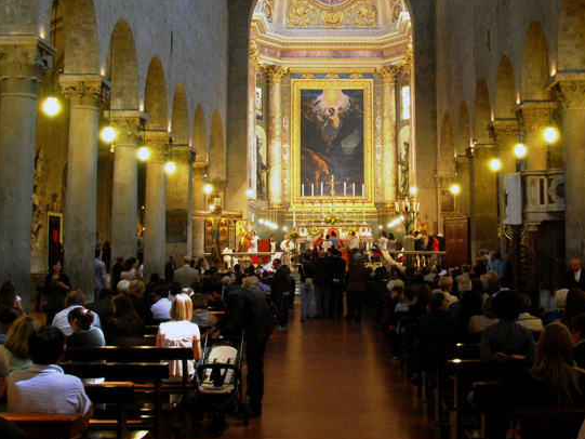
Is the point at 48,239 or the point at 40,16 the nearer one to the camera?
the point at 40,16

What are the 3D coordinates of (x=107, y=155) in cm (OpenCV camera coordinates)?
(-686, -244, 3084)

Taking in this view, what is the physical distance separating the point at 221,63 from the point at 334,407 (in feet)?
72.0

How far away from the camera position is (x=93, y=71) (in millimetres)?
14755

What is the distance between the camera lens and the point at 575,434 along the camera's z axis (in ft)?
14.3

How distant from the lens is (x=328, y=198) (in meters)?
42.6

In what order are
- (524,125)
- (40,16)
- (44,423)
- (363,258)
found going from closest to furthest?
(44,423) → (40,16) → (524,125) → (363,258)

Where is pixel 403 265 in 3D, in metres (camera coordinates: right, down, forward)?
(3.17, 1.31, 22.77)

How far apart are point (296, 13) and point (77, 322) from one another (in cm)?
3674

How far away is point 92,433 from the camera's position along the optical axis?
649 cm

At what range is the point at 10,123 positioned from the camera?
1188 cm

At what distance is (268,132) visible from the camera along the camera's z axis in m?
42.7

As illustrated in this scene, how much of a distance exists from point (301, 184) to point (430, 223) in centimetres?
1382

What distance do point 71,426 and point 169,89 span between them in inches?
671

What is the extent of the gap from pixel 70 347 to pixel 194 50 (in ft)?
58.1

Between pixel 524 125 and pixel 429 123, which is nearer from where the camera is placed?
pixel 524 125

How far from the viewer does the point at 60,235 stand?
28.7 meters

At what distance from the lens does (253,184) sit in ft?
130

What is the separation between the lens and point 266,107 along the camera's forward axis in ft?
140

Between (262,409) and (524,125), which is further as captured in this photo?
(524,125)

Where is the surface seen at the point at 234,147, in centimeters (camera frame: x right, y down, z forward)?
(-220, -276, 3089)

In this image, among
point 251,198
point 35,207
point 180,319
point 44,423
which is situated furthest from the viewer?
point 251,198

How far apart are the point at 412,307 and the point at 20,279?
5388 mm
